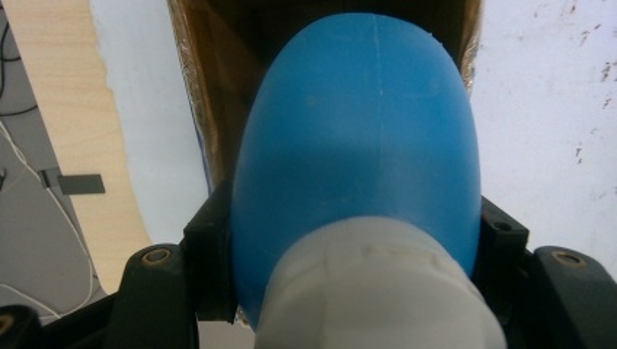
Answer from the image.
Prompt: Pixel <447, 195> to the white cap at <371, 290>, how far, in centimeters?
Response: Approx. 3.2 centimeters

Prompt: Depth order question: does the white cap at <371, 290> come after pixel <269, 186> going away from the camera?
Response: Nope

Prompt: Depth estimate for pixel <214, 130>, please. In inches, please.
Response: Approx. 4.8 inches

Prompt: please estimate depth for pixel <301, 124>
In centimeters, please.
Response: Approx. 6.9 centimeters

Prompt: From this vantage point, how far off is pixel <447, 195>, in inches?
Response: Approx. 2.7 inches

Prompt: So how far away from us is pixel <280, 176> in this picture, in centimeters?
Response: Approx. 6.9 centimeters

